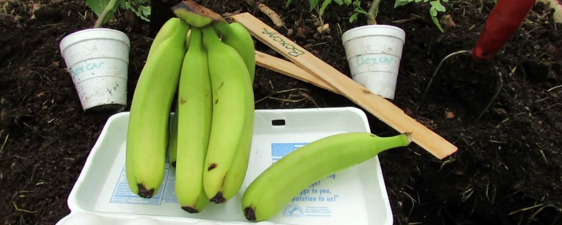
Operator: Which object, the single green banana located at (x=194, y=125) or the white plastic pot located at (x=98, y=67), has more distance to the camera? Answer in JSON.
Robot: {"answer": "white plastic pot"}
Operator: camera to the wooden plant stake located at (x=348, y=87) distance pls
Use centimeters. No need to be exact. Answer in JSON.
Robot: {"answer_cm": 63}
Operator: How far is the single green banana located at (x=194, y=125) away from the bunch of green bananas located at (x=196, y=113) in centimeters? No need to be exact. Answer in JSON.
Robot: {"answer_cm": 1}
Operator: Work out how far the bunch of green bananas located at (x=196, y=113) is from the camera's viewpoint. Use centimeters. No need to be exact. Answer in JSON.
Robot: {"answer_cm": 47}
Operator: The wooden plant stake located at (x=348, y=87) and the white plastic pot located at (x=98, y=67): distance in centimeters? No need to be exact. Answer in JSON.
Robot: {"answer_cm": 30}
